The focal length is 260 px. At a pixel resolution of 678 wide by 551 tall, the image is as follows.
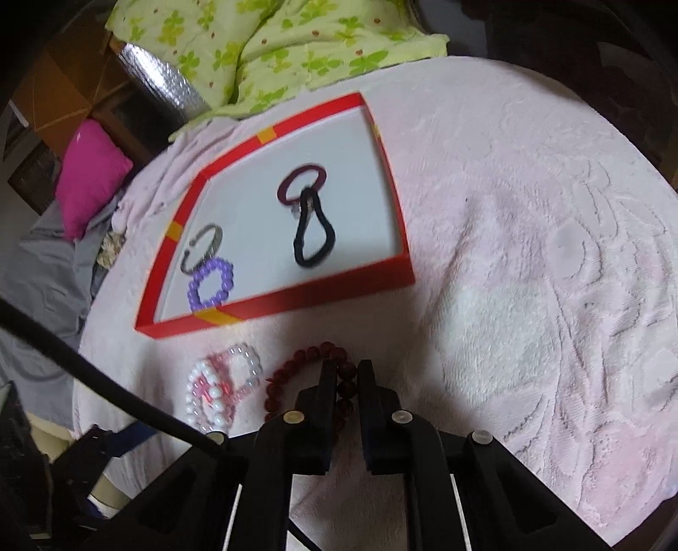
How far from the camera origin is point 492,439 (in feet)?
0.210

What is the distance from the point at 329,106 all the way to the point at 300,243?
216 mm

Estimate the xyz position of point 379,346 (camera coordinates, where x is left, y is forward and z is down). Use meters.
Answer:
(-0.019, 0.140, 0.026)

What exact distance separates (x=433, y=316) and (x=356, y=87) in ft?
1.460

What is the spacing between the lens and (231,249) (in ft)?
0.737

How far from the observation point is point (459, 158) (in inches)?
7.27

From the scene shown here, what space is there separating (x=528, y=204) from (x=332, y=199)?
154mm

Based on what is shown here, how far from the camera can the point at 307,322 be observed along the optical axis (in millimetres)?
164

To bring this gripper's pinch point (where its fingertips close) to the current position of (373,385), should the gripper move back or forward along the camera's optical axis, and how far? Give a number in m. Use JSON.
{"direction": "back", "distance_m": 0.034}

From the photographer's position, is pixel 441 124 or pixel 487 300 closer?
pixel 487 300

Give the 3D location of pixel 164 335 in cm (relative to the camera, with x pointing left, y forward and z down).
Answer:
(17.9, 21.5, 3.7)

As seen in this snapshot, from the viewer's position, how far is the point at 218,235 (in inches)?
9.47

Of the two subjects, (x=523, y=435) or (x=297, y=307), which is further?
(x=297, y=307)

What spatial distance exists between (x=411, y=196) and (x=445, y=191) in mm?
27

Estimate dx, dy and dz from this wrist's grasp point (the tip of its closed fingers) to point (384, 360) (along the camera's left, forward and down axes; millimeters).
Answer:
(-21, 6, -3)

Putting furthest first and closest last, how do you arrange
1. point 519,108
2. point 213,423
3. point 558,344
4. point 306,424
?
point 519,108, point 213,423, point 558,344, point 306,424

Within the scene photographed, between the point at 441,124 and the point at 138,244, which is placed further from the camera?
the point at 138,244

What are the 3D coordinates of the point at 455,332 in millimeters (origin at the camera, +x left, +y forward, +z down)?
(-58, 127, 17)

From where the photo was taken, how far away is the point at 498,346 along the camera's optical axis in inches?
4.57

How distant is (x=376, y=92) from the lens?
30.9 cm

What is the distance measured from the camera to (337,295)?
0.156 m

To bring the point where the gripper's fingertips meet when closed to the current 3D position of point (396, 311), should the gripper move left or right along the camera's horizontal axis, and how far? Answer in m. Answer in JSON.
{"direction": "right", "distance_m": 0.029}

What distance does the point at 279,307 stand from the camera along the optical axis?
0.543 ft

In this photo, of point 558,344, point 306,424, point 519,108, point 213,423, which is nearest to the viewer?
point 306,424

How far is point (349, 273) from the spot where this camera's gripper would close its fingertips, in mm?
50

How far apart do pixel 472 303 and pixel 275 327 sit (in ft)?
0.408

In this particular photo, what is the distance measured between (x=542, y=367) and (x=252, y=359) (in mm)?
176
